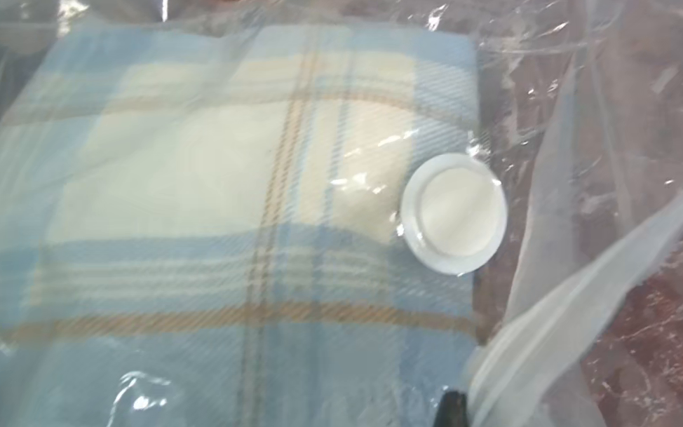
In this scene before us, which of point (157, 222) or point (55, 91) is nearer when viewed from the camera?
point (157, 222)

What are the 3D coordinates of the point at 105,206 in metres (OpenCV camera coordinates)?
(-0.103, -0.006, 0.254)

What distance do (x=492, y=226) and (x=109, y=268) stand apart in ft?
0.554

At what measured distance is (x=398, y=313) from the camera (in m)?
0.213

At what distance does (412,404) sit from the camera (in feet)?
0.656

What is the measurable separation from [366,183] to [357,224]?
20mm

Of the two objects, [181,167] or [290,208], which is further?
[181,167]

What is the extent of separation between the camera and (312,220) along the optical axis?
0.224 metres

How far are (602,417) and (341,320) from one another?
156mm

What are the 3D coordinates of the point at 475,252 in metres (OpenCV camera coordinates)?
(0.063, 0.017, 0.218)

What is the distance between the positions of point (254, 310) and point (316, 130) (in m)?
0.082

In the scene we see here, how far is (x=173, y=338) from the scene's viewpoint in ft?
0.733

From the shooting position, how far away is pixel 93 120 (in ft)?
0.929

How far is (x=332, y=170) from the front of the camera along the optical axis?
23.2cm

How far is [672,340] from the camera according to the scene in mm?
244

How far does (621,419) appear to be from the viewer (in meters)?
0.241

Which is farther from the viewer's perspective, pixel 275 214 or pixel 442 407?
pixel 275 214

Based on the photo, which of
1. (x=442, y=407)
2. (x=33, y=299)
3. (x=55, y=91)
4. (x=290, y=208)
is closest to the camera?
(x=442, y=407)

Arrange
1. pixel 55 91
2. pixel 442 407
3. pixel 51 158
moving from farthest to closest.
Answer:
pixel 55 91 > pixel 51 158 > pixel 442 407

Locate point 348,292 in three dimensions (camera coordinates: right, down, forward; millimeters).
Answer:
(5, 31, 213)

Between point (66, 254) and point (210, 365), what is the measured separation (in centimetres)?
8.6

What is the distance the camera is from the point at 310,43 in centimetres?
27.1

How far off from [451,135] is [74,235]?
0.178 metres
